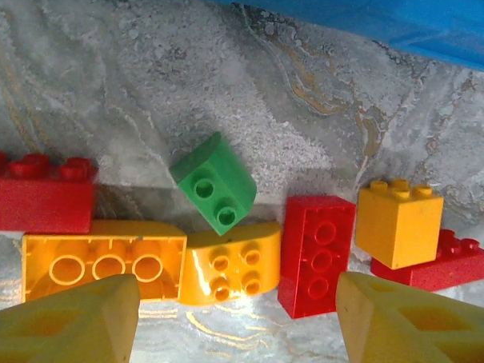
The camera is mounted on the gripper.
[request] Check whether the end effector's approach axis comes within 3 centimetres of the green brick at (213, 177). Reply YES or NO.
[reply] YES
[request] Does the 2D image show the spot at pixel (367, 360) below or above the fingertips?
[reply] below
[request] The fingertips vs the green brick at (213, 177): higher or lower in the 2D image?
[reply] lower
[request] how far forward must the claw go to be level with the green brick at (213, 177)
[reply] ~4.8 centimetres
